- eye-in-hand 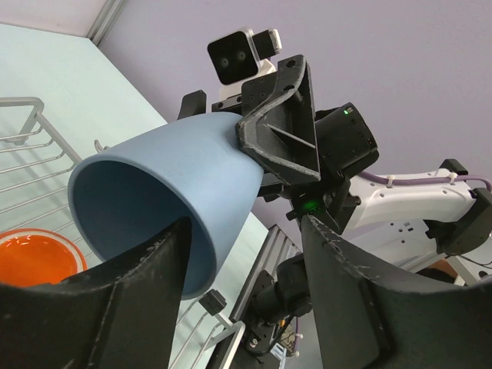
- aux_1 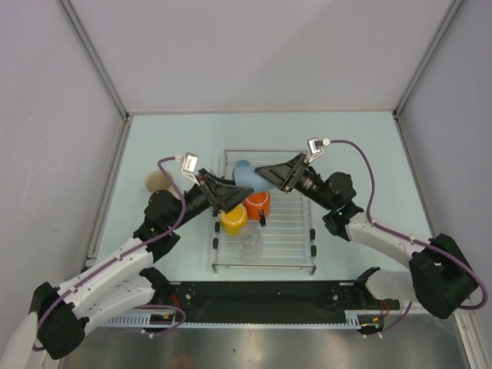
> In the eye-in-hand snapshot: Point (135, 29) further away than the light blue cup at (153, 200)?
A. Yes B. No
A
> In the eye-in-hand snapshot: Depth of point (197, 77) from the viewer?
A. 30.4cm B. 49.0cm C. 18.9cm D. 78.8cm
D
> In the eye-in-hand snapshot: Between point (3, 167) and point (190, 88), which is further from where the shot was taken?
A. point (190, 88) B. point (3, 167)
A
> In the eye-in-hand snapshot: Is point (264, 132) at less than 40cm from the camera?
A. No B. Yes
B
